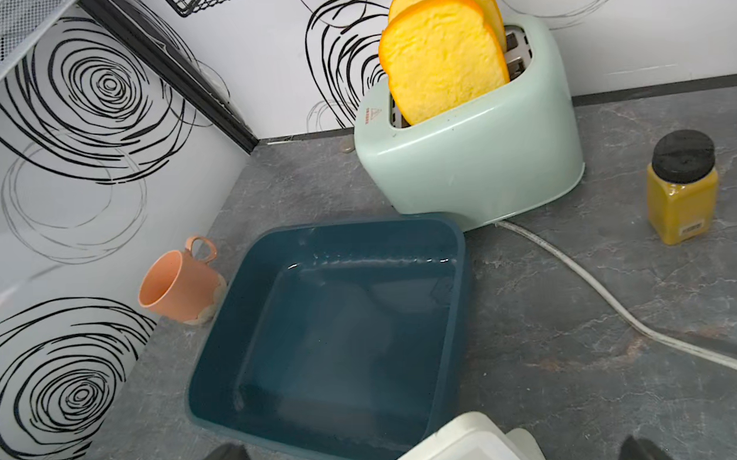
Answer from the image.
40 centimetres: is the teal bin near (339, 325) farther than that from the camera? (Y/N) Y
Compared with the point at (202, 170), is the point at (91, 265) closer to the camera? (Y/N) Y
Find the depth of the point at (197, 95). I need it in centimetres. Roughly 88.0 centimetres from the viewpoint.
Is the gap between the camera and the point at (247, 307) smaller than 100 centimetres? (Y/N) Y
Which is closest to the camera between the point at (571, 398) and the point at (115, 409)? the point at (571, 398)
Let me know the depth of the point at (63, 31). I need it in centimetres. 74.0 centimetres, roughly.
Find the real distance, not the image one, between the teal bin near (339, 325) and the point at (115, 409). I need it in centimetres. That's roughly 44.8 centimetres.
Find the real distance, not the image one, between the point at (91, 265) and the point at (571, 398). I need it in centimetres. About 79.6 centimetres.
